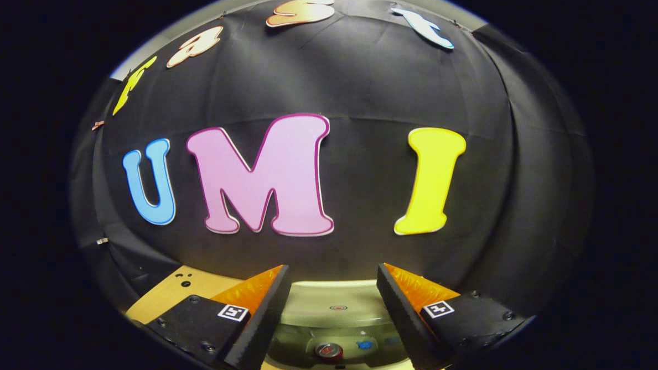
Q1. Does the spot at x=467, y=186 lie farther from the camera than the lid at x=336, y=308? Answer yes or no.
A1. yes

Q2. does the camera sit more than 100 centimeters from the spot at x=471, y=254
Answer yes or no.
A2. no

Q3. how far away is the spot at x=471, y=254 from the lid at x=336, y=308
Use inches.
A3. 26.3 inches

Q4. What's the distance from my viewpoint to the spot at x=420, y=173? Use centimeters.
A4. 38.8 centimeters

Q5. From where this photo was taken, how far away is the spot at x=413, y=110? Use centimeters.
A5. 35.0 centimeters

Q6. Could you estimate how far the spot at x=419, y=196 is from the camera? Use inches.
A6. 16.0 inches

